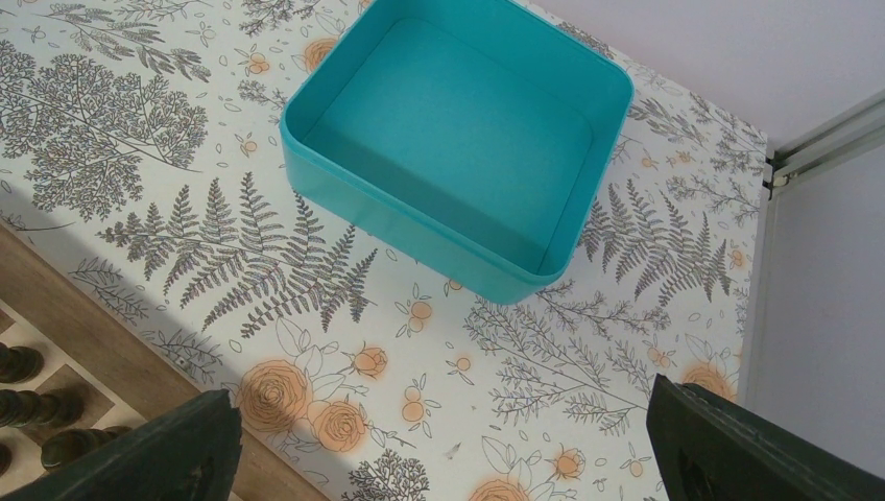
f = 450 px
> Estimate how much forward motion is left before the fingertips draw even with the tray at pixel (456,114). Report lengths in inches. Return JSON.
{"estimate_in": 11.0}
